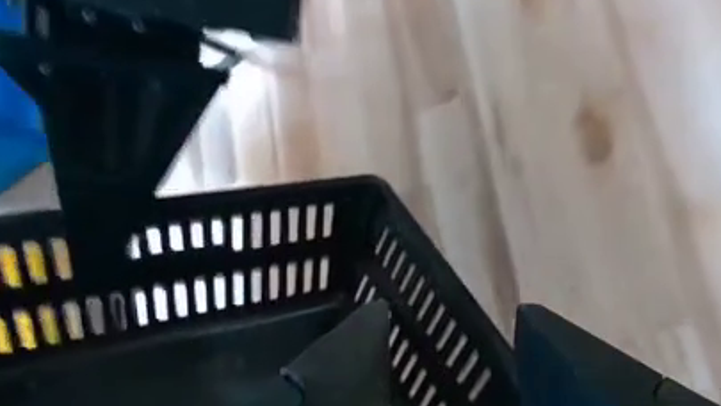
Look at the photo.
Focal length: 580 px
1. Scanning the photo from its left edge to its right, does the centre come before or after the black basket @ (16, 357)? Answer in JSON.
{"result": "after"}
2. Moving the black basket @ (16, 357) the greatest distance sideways to touch a side border, which border, left or right, would it touch? Answer in JSON.
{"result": "right"}
